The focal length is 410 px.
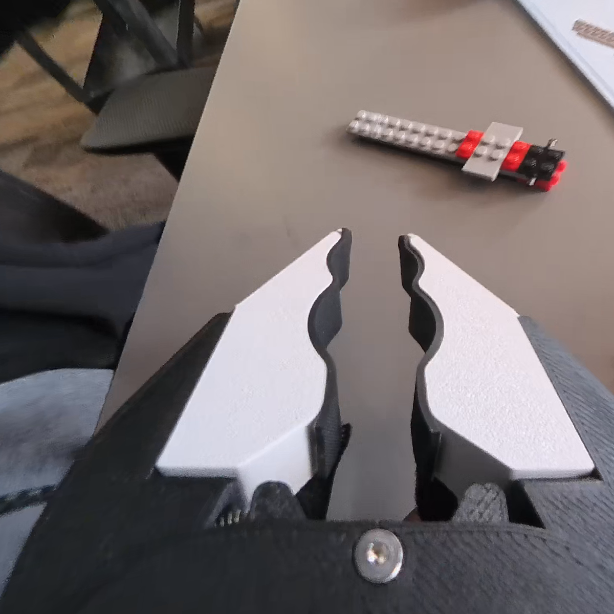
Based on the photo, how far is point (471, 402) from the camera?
0.072 meters

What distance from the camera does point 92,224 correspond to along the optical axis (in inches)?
14.04

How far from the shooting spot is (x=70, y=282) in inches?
9.67

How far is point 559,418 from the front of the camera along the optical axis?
6.7 centimetres

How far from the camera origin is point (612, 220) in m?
0.153

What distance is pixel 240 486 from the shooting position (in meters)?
0.068

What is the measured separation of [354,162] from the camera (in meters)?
0.229

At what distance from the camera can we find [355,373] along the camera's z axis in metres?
0.178

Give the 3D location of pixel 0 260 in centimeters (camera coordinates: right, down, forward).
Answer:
(-14.7, -2.5, 23.7)

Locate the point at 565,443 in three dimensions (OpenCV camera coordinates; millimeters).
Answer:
(44, 23, 64)

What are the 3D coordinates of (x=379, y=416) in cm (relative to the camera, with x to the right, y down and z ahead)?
(3.2, 4.3, 16.6)

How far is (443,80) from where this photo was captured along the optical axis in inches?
8.92
